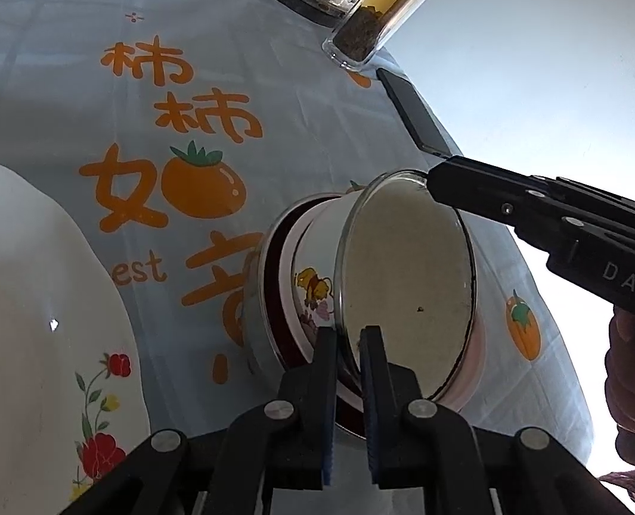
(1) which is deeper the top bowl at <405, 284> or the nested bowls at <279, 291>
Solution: top bowl
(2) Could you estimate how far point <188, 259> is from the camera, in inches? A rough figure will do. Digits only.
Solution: 7
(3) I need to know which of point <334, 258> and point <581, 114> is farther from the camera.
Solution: point <581, 114>
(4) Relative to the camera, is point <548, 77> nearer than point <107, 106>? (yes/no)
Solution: No
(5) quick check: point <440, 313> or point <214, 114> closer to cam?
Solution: point <440, 313>
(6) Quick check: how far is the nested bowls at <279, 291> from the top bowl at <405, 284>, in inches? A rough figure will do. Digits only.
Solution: 3
